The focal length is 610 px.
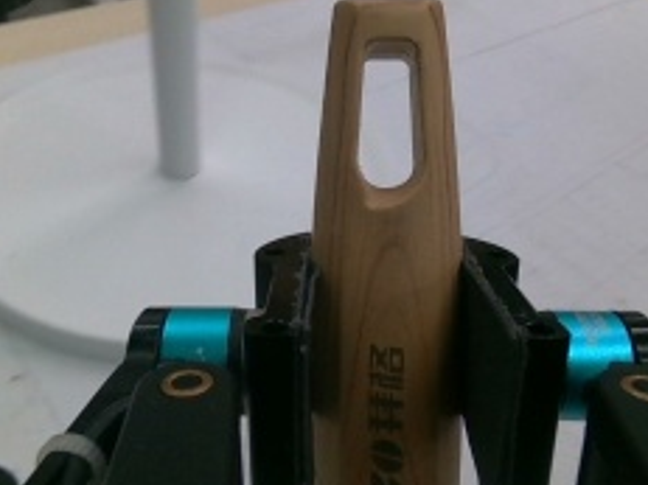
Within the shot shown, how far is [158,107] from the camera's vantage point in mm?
260

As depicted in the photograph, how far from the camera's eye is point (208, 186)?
10.99 inches

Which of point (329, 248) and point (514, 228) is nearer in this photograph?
point (329, 248)

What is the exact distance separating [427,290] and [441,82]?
0.03 m

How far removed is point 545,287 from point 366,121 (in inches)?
5.60

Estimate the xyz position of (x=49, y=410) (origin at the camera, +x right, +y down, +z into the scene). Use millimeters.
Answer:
(-93, 57, 203)

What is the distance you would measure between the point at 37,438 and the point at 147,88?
0.661ft

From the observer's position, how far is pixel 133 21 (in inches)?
16.57

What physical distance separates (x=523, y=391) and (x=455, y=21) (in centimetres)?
45.0

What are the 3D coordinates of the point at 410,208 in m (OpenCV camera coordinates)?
(0.011, -0.004, 0.074)

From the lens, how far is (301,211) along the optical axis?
27.5 centimetres

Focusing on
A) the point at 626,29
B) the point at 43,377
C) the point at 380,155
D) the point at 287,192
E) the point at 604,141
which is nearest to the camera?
the point at 43,377

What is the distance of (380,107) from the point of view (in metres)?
0.36

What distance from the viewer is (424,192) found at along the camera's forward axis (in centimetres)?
7.4

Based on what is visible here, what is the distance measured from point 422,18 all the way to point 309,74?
321mm

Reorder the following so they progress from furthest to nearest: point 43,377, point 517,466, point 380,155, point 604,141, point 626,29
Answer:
point 626,29 > point 604,141 > point 380,155 > point 43,377 > point 517,466

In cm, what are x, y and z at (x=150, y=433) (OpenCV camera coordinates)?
(-1.7, 1.9, 6.0)

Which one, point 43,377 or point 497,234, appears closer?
point 43,377

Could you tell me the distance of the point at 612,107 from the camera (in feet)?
1.31

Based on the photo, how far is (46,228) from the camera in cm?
24.8

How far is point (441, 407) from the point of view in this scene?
7.8cm

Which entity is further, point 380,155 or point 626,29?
point 626,29

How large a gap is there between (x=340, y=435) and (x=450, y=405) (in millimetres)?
15
